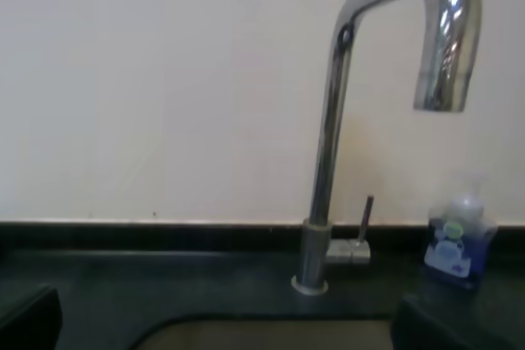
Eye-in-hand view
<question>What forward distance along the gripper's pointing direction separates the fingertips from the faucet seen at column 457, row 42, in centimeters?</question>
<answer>approx. 12.0 centimeters</answer>
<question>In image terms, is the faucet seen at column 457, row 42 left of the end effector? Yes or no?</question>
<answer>no</answer>
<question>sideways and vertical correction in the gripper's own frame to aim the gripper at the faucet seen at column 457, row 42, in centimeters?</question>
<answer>right by 11.5 centimeters, then up by 5.9 centimeters</answer>
